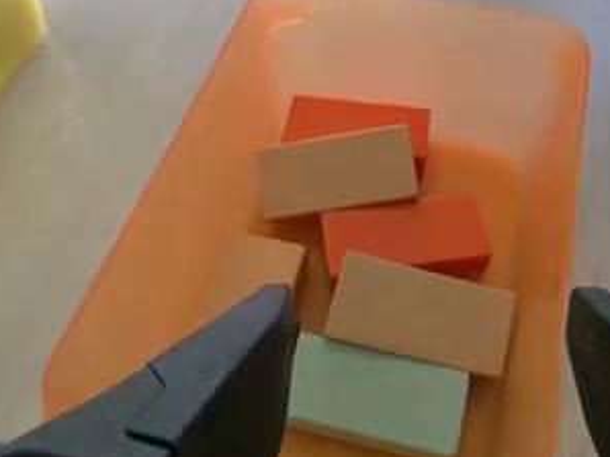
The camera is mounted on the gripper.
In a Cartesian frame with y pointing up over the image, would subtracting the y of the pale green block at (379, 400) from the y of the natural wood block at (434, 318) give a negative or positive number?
Positive
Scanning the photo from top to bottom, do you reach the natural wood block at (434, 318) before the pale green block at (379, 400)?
Yes
